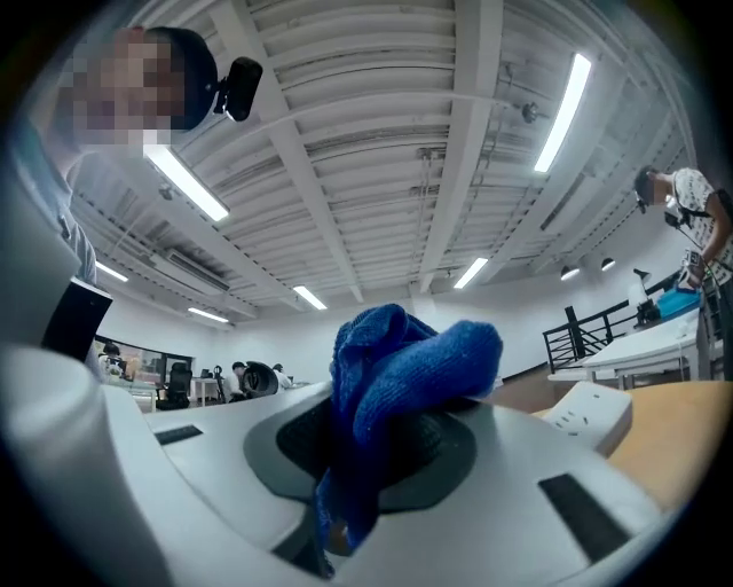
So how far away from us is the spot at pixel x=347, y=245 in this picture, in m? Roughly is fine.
2.7 m.
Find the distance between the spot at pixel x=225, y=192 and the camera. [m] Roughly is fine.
1.6 m.
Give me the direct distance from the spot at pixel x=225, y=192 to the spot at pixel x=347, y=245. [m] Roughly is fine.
1.9 m.
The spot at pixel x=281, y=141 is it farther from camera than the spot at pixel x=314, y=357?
No.
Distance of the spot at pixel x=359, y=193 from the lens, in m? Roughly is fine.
1.9 m.
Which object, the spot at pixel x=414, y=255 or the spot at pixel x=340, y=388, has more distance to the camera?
The spot at pixel x=414, y=255.
